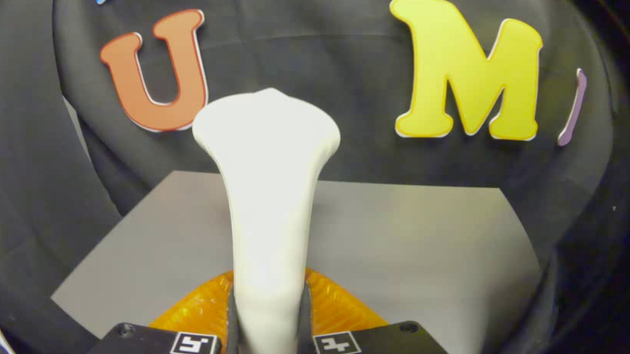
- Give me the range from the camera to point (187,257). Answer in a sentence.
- From where the picture was taken, point (187,257) is about 20.6 cm away.
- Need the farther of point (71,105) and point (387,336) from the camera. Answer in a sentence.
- In terms of distance to the camera, between point (71,105) and point (387,336) the larger belongs to point (71,105).
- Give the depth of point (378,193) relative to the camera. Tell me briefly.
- The distance between the lens and point (378,193) is 30.1 cm.
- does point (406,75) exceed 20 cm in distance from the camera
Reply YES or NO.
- YES
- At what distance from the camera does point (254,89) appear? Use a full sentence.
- The distance between the camera and point (254,89) comes out to 40.3 cm.
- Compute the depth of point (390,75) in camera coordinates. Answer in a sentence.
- Relative to the camera, point (390,75) sits at a depth of 38.0 cm.
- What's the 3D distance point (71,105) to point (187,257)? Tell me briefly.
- The Euclidean distance from point (71,105) to point (187,257) measures 59.6 cm.
